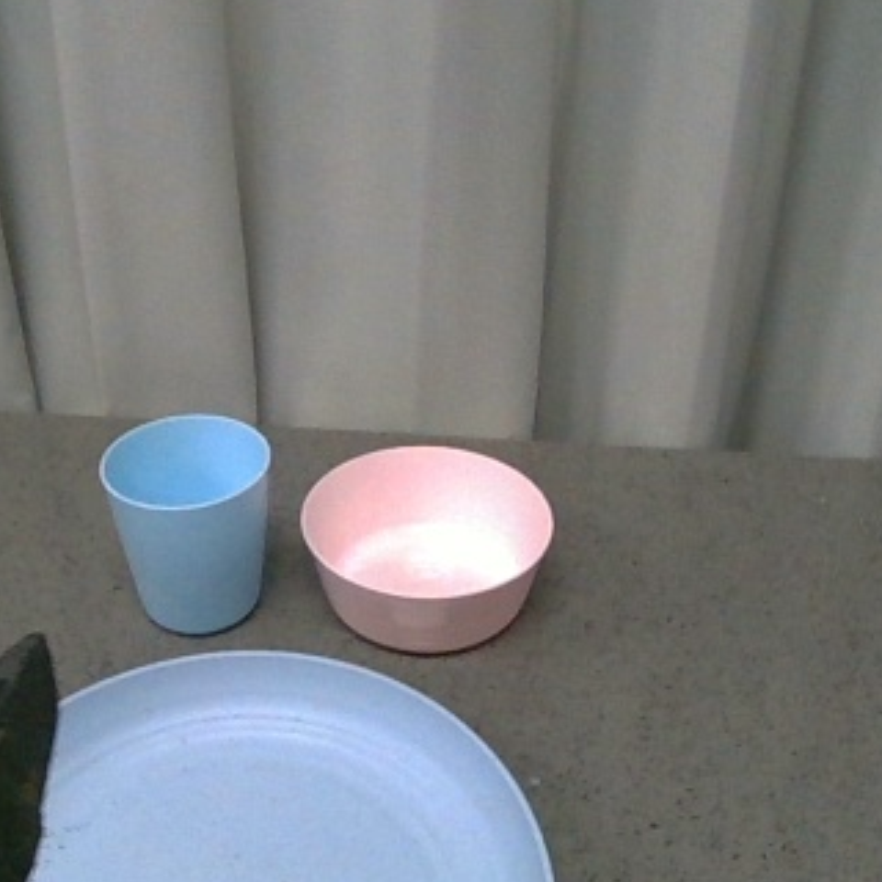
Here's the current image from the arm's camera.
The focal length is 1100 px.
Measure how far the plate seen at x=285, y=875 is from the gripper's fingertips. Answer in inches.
The plate seen at x=285, y=875 is 13.0 inches away.

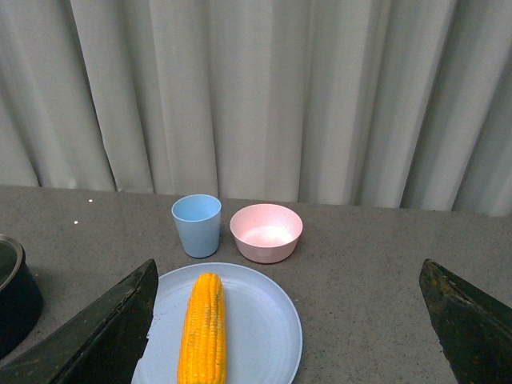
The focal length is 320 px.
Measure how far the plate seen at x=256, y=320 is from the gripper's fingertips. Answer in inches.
The plate seen at x=256, y=320 is 13.1 inches away.

